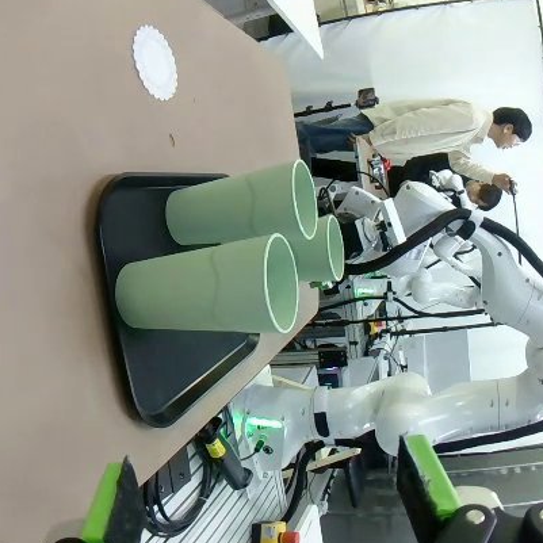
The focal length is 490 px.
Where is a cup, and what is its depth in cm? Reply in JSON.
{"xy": [267, 201], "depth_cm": 47.9}
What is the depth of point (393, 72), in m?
3.61
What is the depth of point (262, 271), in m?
0.38
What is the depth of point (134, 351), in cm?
47.4
